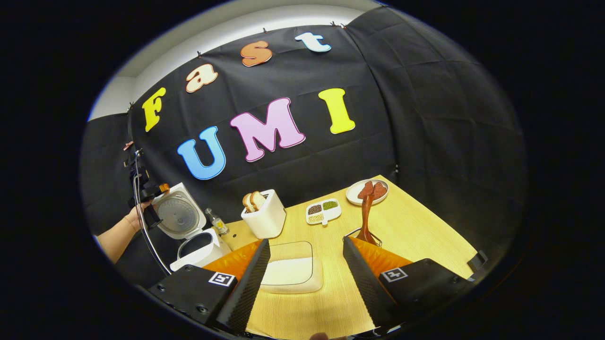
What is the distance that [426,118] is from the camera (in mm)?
606

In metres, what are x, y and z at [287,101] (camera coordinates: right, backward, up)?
(-0.090, -0.746, 0.448)

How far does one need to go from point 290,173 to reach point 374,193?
18.77 inches

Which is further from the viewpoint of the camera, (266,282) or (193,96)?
(193,96)

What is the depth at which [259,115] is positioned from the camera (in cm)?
74.9

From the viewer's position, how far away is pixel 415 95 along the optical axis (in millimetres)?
587

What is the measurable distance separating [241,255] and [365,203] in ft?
1.06

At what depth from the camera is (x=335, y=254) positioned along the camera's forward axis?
0.40m

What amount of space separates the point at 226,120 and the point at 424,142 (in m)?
1.19

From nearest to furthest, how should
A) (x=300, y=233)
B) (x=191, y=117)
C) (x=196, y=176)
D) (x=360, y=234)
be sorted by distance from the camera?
(x=360, y=234) → (x=300, y=233) → (x=191, y=117) → (x=196, y=176)

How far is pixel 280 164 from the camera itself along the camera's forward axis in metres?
0.85

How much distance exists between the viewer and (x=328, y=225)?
56.7cm

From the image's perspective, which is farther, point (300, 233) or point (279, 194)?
point (279, 194)

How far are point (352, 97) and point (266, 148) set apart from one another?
62.7 cm

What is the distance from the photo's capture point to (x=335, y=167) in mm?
903

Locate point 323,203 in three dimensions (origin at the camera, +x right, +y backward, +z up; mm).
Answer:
(97, -726, -167)

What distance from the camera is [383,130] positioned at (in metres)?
0.88

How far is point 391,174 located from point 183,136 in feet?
4.80

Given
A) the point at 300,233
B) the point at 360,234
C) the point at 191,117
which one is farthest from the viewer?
the point at 191,117

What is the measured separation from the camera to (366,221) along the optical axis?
343mm

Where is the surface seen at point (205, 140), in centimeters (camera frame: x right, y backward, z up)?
(-57.5, -74.0, 21.7)

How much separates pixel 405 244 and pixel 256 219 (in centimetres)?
53.8

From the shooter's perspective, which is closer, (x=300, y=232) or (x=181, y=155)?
(x=300, y=232)
